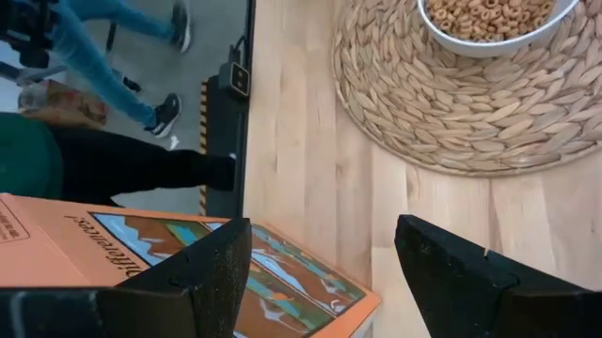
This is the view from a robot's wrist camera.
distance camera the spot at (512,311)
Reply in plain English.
The spot at (512,311) appears at a camera distance of 5.8 cm.
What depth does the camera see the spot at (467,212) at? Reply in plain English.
Relative to the camera, the spot at (467,212) sits at a depth of 34.7 cm.
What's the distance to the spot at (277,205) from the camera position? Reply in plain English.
The picture puts the spot at (277,205) at a depth of 44.4 cm.
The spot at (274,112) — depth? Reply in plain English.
From where the picture was taken, the spot at (274,112) is about 48.1 cm away.
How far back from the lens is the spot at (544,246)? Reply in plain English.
The spot at (544,246) sits 31.3 cm from the camera.
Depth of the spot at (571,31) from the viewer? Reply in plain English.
In camera coordinates, the spot at (571,31) has a depth of 33.7 cm.
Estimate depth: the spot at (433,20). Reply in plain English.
The camera is separated from the spot at (433,20) by 37.5 cm.
